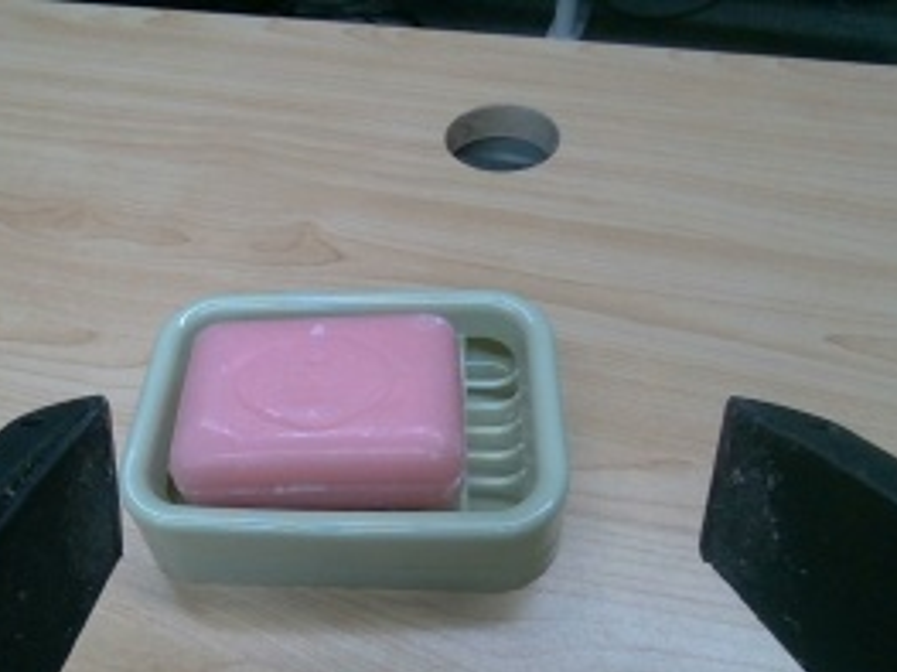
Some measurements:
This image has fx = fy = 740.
### To be placed on the pink soap bar, does the pale green soap dish at column 346, row 547 have to go down or up in the frame?
Up.

### Does the pink soap bar have a width below 5 centimetres? Write 1 for yes and 0 for no.
0

